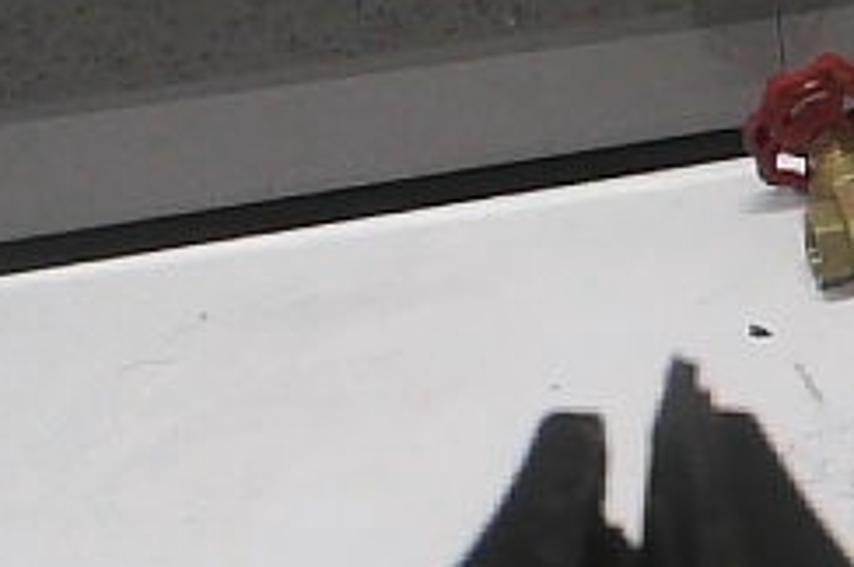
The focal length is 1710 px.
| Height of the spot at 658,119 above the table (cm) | 1.6 |
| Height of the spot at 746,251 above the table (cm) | 0.0 |
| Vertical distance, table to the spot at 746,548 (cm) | 19.4 |
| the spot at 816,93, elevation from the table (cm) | 4.0 |
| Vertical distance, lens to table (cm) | 25.8 |
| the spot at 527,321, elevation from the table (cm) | 0.0 |
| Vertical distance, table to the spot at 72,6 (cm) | 8.7 |
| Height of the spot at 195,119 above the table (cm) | 4.1 |
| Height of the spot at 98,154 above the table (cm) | 3.4 |
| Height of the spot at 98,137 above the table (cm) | 4.0 |
